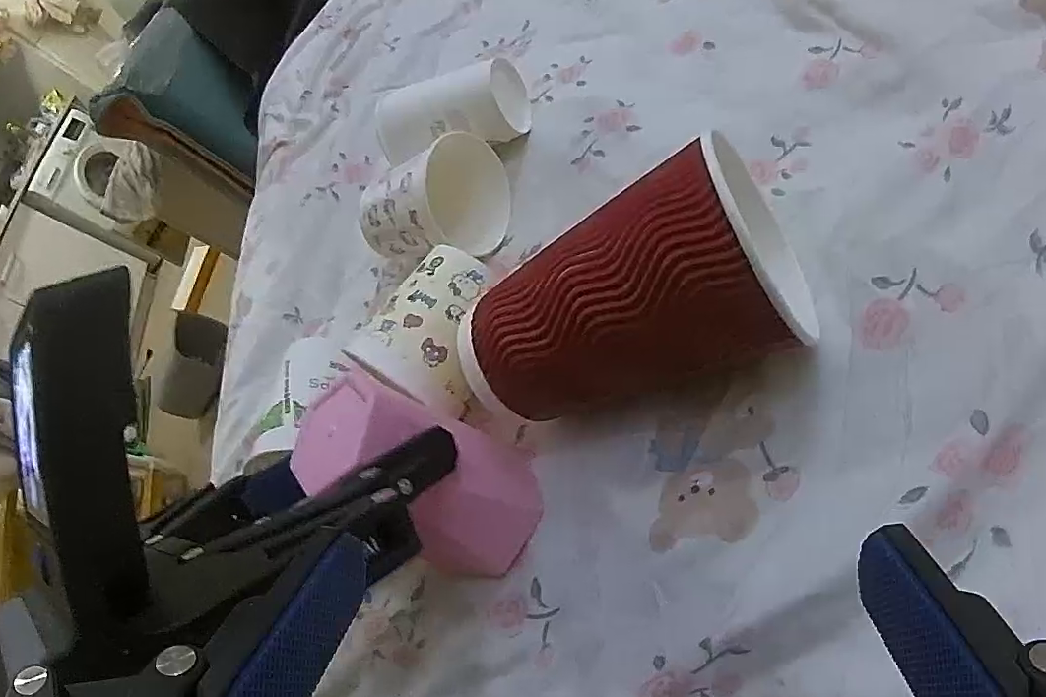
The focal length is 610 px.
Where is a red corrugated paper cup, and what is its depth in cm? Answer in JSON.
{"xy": [682, 280], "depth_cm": 19.0}
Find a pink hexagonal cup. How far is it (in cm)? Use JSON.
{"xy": [479, 515], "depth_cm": 23.7}
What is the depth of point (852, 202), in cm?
24.4
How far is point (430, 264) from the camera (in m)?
0.284
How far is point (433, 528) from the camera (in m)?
0.224
